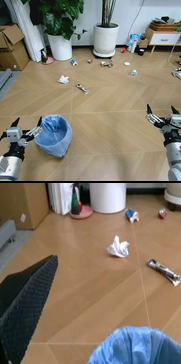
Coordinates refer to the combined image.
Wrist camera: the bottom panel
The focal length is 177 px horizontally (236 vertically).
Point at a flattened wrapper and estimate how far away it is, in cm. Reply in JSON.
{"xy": [165, 271], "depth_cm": 94.5}
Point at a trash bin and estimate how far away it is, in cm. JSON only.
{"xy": [141, 352], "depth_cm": 37.9}
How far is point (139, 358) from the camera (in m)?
0.382
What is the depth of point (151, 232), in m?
1.339
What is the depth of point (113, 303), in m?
0.812
